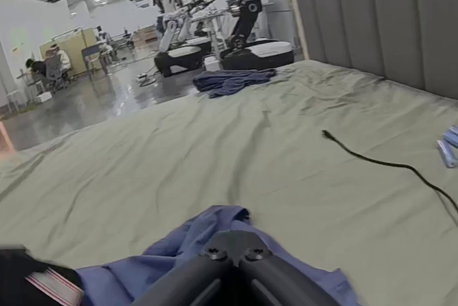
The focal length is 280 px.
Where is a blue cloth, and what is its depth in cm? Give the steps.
Location: (220, 83)
Edges: (195, 85), (269, 80)
Apparent span = √((269 − 195)² + (85 − 80)²) = 74 px
True span ≈ 28.9 cm
Depth = focal length × true span / apparent span = 280 × 28.9 / 74 = 109.4 cm
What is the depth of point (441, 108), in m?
0.520
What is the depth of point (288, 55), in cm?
265.7
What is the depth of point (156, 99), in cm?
318.0
